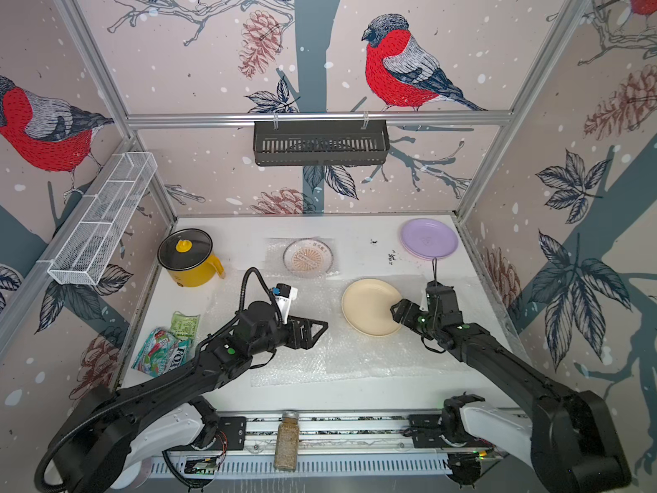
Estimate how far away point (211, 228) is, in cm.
120.2
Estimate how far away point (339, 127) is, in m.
0.939
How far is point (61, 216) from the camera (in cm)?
72.6
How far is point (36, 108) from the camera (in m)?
0.661
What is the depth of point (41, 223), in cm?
70.3
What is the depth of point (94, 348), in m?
0.823
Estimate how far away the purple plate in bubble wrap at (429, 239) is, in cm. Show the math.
Edge pixels: (400, 239), (458, 239)
Actual size ≈ 20.8 cm
Size in the image = 458 - 400 = 58 px
Focal length ≈ 300 px
Depth = focal length × actual size / size in the image = 300 × 20.8 / 58 = 107.6 cm
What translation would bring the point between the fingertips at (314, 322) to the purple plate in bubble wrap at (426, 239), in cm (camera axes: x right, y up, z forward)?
43.7, 21.7, 35.8
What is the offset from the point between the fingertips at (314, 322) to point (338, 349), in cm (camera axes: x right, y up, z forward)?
7.3, -10.0, 9.2
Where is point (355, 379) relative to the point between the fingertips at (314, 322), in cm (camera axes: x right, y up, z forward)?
11.4, -16.9, 4.9
